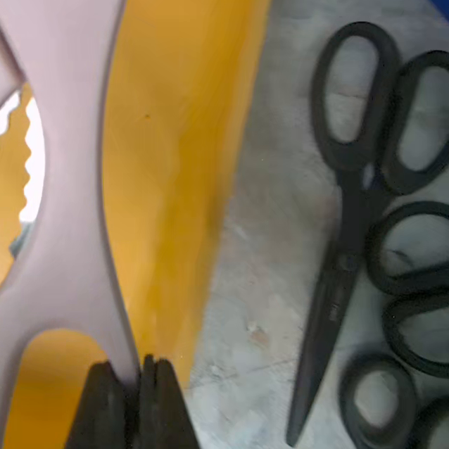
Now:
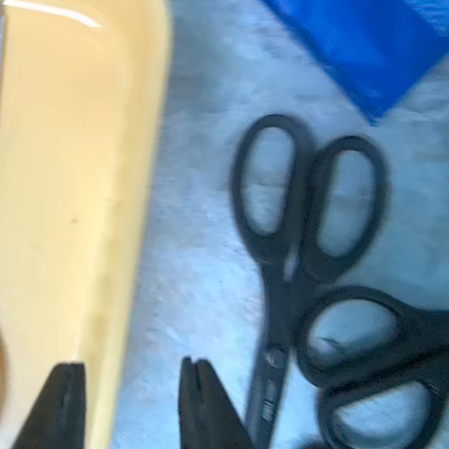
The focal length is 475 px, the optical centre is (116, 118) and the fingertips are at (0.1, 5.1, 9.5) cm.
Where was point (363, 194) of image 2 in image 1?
[445, 113]
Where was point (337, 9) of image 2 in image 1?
out of view
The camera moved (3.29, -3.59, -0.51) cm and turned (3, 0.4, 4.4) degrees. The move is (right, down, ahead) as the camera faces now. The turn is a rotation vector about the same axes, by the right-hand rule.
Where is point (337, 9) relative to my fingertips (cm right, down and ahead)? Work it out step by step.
Same point in image 1: out of view, so can't triangulate
Depth by eye ≈ 21.8 cm
Right of the camera ≈ 10.1 cm
Down from the camera ≈ -4.7 cm
Offset = (right, down, depth) - fingertips = (10.1, -4.7, 21.8) - (0.1, 5.1, 9.5) = (10.0, -9.8, 12.3) cm
If I closed now, would that point be between the fingertips? no
